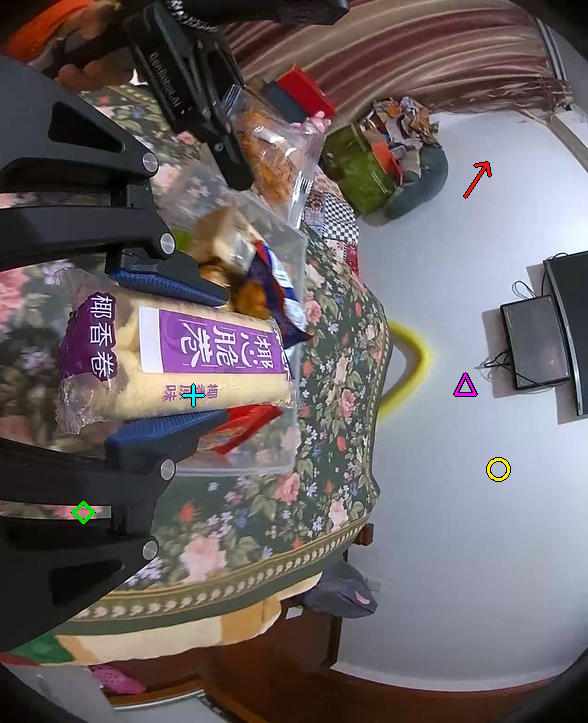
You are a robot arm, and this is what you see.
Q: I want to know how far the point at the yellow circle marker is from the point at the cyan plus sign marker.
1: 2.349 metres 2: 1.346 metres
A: 2
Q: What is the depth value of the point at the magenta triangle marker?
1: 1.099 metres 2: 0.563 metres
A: 1
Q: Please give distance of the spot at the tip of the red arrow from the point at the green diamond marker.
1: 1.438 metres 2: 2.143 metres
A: 2
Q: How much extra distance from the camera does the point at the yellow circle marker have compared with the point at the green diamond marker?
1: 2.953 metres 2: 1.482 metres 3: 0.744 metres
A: 3
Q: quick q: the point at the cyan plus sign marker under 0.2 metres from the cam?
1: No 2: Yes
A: 2
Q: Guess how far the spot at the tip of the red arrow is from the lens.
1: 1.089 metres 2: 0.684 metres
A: 1
